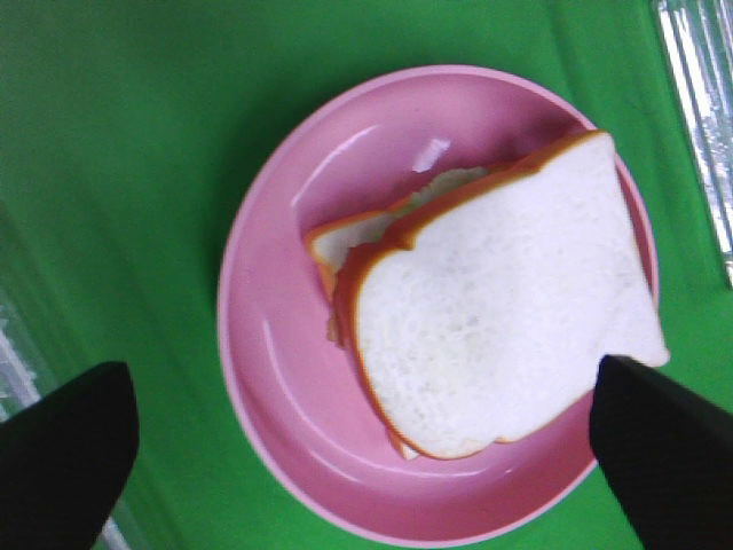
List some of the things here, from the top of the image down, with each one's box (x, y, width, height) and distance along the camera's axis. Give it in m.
1. clear plastic tray: [655, 0, 78, 286]; 0.311 m
2. pink bowl: [218, 65, 378, 482]; 0.250 m
3. white bread sandwich: [332, 131, 337, 328]; 0.232 m

